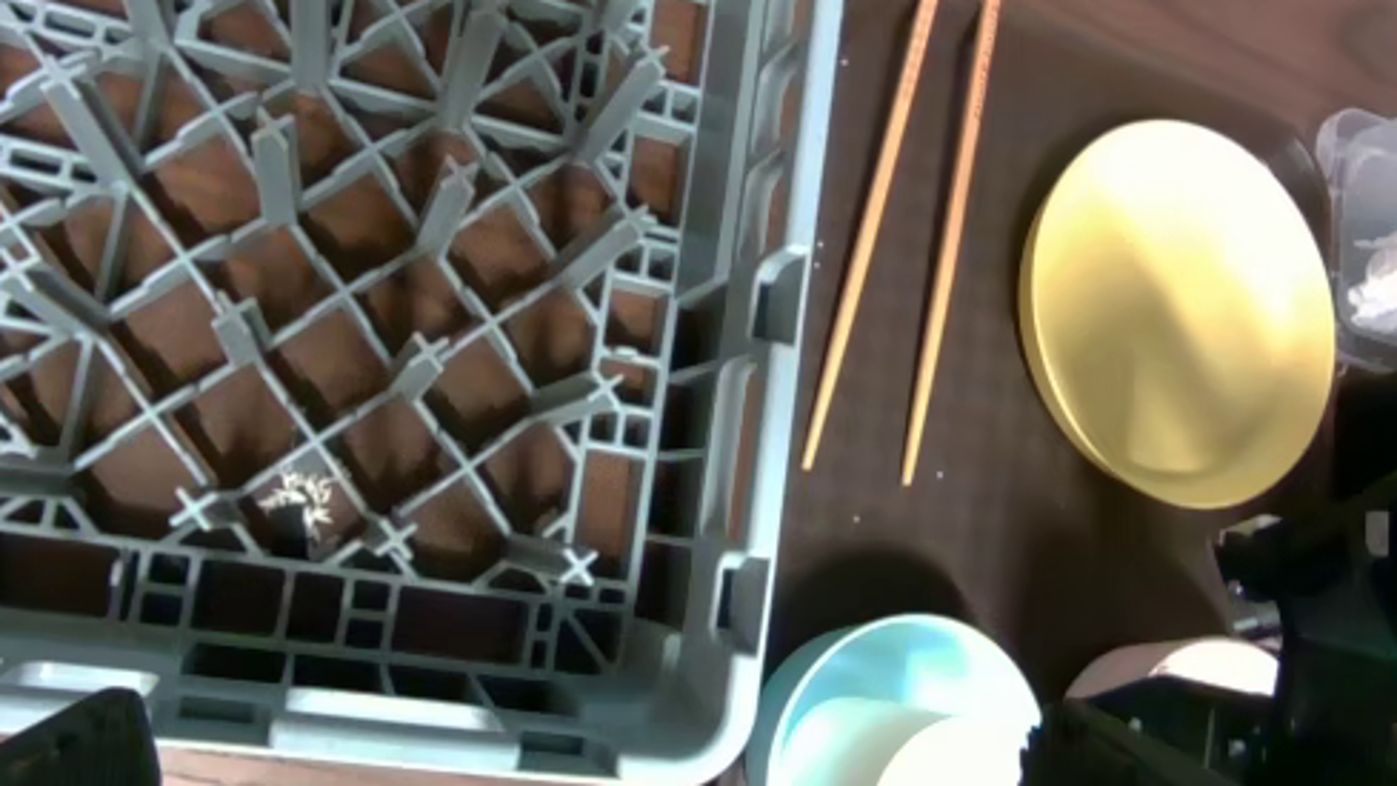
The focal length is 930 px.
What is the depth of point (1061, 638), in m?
0.42
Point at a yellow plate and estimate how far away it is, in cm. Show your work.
Location: (1172, 290)
Endpoints: (1177, 124), (1177, 501)
Size in pixels = 501 - 124 = 377 px
Actual size ≈ 18.1 cm
Depth = focal length · actual size / size in pixels = 930 · 18.1 / 377 = 44.6 cm
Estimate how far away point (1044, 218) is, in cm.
41.7
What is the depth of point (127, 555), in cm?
30.6
